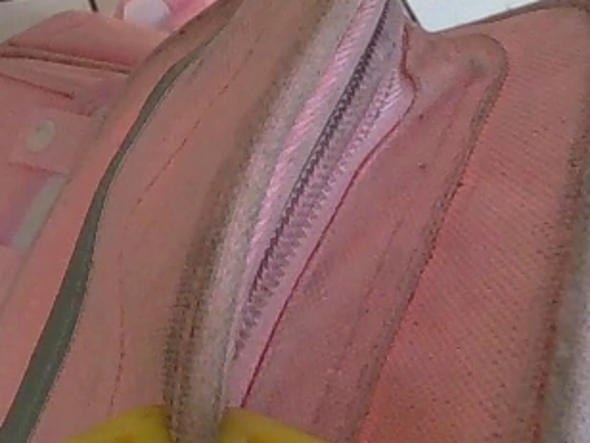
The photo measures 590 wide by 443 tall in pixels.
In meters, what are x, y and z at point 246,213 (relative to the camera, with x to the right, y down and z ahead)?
(-0.006, -0.001, 0.095)

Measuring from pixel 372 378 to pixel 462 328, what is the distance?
1.6 centimetres

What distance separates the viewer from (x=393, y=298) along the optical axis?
0.401 feet

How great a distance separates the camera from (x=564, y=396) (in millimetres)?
98

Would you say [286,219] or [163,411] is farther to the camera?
[286,219]

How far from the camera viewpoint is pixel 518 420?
0.101 m

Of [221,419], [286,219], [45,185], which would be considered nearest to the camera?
[221,419]

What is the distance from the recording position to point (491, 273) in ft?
0.372

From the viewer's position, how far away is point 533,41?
0.132 meters

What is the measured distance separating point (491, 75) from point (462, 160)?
1.7 centimetres

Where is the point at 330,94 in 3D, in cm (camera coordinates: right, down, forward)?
(0.5, -1.8, 11.0)

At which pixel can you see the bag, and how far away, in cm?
[380,227], 12.7 cm

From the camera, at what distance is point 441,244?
12.2cm

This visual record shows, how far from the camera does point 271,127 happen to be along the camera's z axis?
10.0cm

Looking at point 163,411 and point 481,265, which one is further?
point 481,265

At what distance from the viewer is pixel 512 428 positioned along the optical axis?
10.1 centimetres

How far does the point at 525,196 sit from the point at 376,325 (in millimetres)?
29
